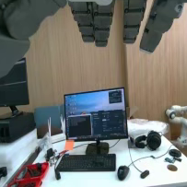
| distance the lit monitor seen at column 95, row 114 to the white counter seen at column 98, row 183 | 0.4 m |
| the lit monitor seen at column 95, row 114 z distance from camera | 1.1 m |
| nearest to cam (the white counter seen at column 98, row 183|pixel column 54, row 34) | The white counter seen at column 98, row 183 |
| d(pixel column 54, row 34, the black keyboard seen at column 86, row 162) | 2.3 m |
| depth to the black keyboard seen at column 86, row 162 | 0.9 m |
